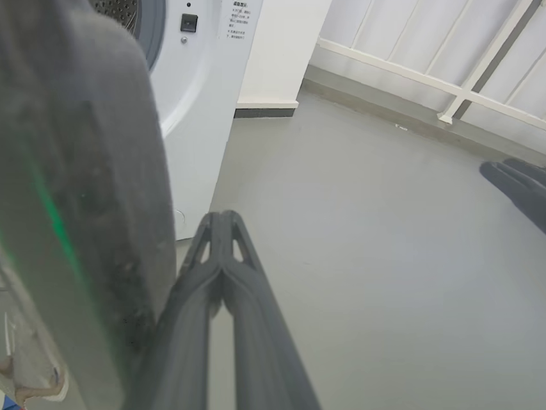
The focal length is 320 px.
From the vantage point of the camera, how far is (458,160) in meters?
1.57

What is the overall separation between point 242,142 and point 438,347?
843mm

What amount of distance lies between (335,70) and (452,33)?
1.971 ft

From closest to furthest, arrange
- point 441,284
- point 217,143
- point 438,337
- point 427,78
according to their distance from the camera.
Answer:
1. point 217,143
2. point 438,337
3. point 441,284
4. point 427,78

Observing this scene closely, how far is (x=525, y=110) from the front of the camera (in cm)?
175.8

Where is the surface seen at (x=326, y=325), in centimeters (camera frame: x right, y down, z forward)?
(11.2, 26.0, 70.2)

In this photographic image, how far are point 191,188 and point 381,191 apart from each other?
0.79 m

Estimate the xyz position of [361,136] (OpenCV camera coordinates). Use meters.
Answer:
(0.394, -0.313, 1.476)

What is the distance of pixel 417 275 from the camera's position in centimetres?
90.4

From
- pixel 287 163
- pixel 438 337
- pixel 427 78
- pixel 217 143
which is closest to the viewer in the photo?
pixel 217 143

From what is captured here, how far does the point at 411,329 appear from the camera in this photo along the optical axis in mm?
763

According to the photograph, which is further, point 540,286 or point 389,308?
point 540,286

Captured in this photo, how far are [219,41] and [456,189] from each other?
123.0cm

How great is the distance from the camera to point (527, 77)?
166.8 centimetres

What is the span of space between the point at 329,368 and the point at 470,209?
0.94m

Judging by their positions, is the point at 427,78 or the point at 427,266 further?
the point at 427,78

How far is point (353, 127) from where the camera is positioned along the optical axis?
1519mm

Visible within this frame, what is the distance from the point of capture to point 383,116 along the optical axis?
174.2 cm

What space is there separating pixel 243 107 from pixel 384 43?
100.7cm

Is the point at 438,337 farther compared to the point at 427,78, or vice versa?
the point at 427,78

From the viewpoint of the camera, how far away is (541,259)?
1141 mm

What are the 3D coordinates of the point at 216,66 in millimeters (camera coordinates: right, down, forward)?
(-84, -204, 454)

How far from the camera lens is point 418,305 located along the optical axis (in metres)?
0.82
